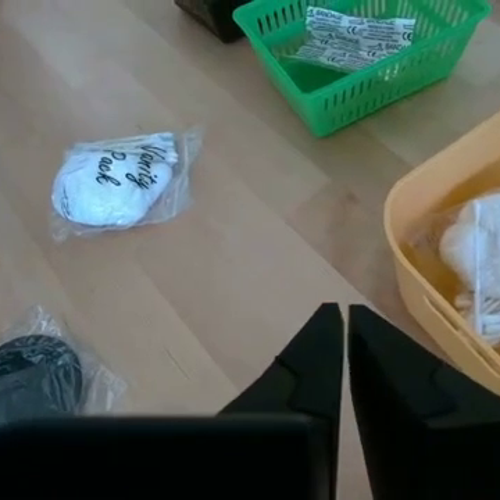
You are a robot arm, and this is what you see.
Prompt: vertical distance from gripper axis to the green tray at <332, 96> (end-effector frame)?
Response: Up by 46 mm.

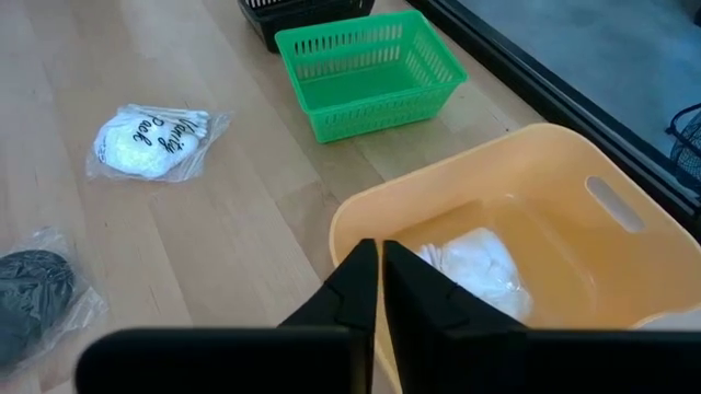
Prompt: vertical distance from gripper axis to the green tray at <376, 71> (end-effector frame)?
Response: Up by 47 mm.

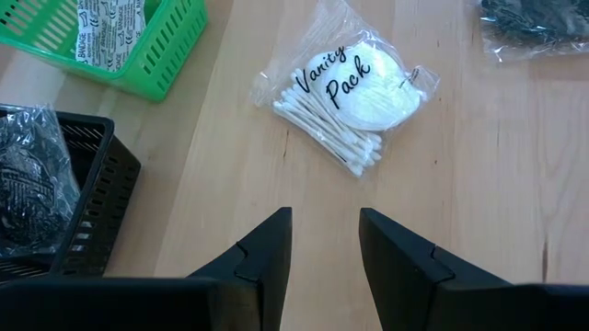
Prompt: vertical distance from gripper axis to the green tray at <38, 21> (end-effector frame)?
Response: Up by 88 mm.

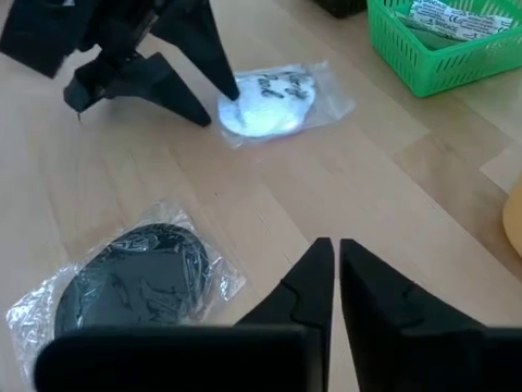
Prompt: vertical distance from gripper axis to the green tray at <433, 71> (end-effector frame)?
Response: Up by 50 mm.

